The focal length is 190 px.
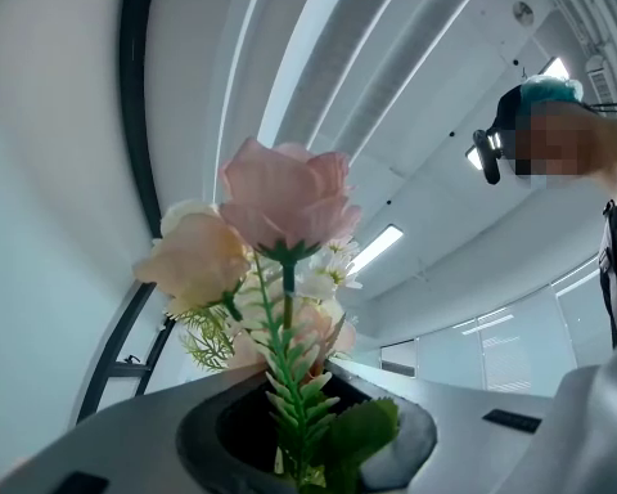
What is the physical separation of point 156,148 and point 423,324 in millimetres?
4010

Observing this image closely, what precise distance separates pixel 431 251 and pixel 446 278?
557 mm

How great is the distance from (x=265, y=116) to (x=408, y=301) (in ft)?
12.934

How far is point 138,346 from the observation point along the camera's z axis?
1175mm

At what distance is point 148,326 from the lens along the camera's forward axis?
1299 mm

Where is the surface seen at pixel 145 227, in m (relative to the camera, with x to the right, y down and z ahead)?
(-0.943, -0.136, 0.933)

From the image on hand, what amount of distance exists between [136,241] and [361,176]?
7.399ft

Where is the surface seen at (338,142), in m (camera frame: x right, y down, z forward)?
(0.126, -0.439, 0.765)

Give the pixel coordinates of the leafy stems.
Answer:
(301, 426)

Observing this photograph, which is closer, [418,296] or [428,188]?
[428,188]

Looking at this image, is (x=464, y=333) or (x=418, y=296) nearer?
(x=464, y=333)

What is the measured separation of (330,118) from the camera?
1704mm

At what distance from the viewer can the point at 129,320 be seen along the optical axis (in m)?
0.840

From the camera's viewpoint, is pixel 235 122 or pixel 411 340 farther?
pixel 411 340

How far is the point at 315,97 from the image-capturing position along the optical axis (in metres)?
0.635

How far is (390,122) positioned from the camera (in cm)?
172.0

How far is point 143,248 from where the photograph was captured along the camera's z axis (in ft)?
3.183

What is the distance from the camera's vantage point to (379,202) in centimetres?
247.7
